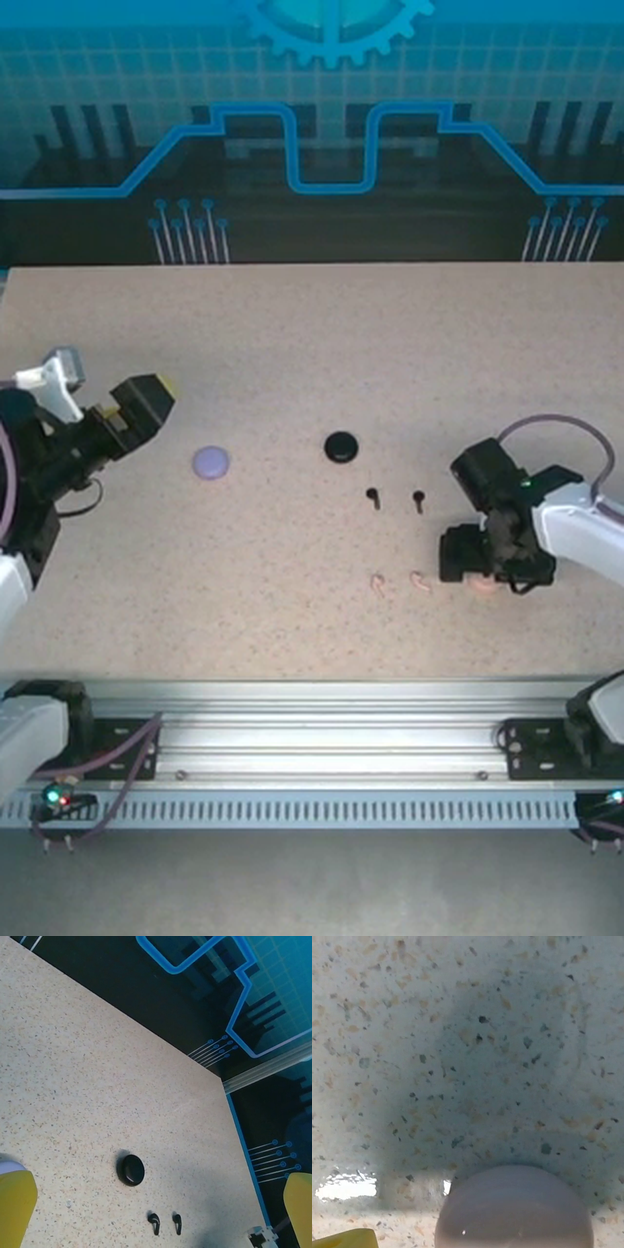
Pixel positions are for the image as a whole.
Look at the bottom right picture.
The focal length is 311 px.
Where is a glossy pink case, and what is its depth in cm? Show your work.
Position in the image: (515, 1236)
Edge pixels: (434, 1237), (593, 1237)
Apparent span = 593 - 434 = 159 px
Real span ≈ 5.0 cm
Depth = focal length · real span / apparent span = 311 · 5.0 / 159 = 9.8 cm
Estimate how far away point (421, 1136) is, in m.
0.099
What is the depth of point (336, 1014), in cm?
8.8
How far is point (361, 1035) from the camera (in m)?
0.090
